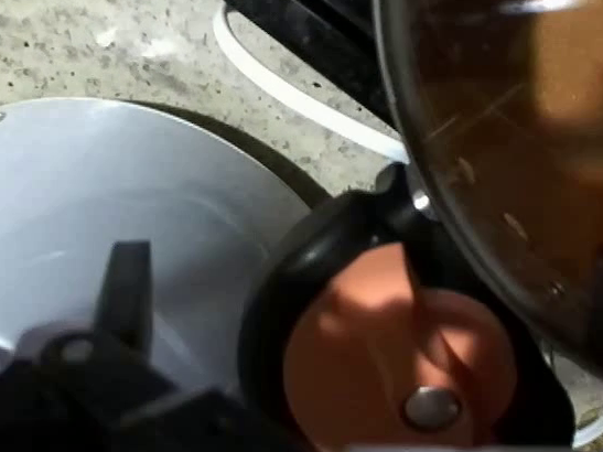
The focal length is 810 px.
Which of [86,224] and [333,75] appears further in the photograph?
[333,75]

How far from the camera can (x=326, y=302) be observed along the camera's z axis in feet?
0.57

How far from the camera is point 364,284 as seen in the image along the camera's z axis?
0.17m

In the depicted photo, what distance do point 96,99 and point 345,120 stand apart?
0.11 m

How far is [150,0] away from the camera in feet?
1.15

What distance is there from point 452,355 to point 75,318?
9.7 centimetres

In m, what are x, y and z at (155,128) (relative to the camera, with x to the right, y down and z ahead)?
(-0.060, -0.040, 0.326)

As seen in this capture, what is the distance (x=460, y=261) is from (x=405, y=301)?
1.7cm

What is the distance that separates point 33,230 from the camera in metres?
0.24

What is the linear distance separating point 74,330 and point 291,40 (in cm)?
20.3

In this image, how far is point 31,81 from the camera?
1.225ft

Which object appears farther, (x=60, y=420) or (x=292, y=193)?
(x=292, y=193)

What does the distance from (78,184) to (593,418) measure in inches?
10.29

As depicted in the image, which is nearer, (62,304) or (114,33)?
(62,304)

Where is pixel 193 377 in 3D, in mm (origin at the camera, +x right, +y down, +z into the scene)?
(-31, 43, 228)

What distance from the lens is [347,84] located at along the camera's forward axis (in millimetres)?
309

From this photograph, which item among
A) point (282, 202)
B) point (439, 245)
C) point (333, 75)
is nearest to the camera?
point (439, 245)

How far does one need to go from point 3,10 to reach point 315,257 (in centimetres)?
25.6

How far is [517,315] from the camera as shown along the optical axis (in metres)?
0.18

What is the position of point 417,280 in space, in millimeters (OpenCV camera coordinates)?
(24, 12, 178)

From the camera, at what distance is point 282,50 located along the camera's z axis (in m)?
0.32

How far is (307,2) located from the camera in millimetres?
301

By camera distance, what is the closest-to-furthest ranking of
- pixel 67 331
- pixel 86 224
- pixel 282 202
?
pixel 67 331 < pixel 86 224 < pixel 282 202
